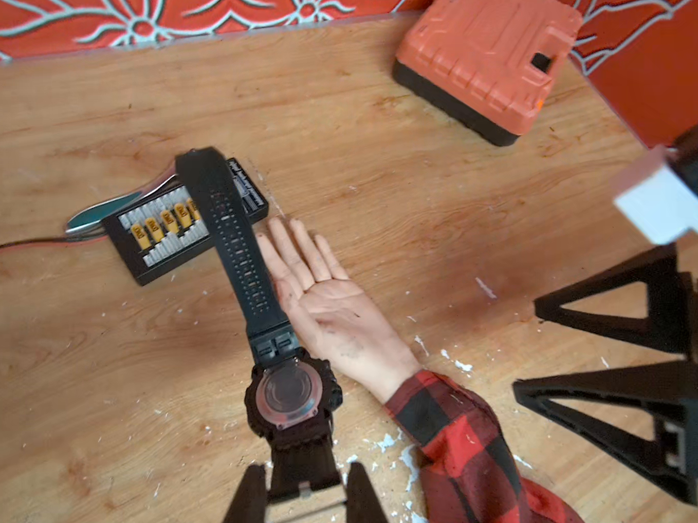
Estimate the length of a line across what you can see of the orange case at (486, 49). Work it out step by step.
Real size ≈ 18.2 cm
Endpoints: (422, 15), (552, 85)
Size in the image = sqrt((552 - 422)^2 + (85 - 15)^2) = 148 px
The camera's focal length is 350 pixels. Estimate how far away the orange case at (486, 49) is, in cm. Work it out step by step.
Distance = focal length * real size / size in the image = 350 * 18.2 / 148 = 43.0 cm
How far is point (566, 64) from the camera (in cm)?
55.5
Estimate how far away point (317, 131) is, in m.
0.423
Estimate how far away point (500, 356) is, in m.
0.345
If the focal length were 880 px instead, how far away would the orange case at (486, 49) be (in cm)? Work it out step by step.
Distance = focal length * real size / size in the image = 880 * 18.2 / 148 = 108.2 cm
